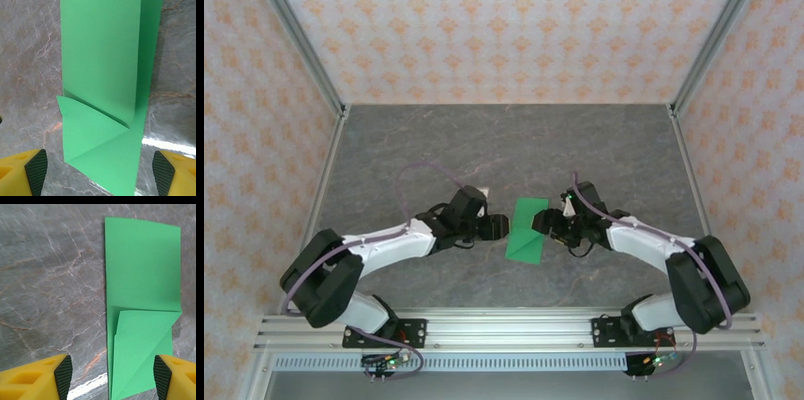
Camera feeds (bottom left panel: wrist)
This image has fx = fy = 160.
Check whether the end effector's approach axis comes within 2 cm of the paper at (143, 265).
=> No
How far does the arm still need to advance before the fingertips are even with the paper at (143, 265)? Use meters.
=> About 0.125 m
